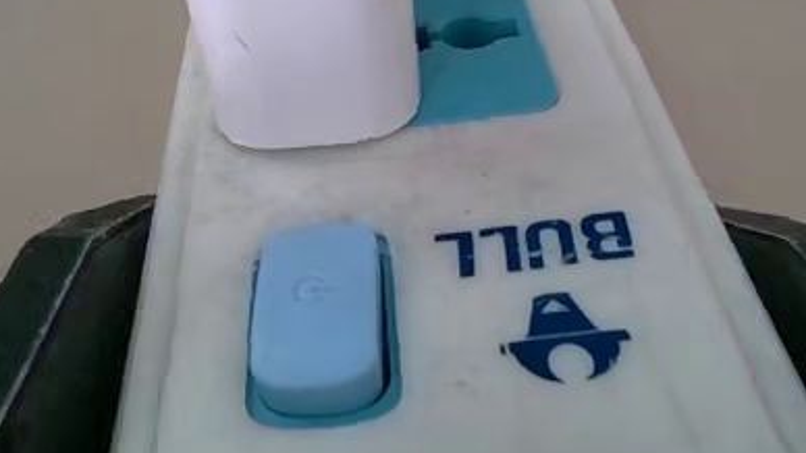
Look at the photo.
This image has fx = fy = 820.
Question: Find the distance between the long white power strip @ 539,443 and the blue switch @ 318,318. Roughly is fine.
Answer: Approximately 20 mm.

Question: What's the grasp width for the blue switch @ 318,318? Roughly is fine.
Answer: Approximately 11 mm.

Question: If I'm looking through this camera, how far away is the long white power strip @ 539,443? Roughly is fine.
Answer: Approximately 63 mm.

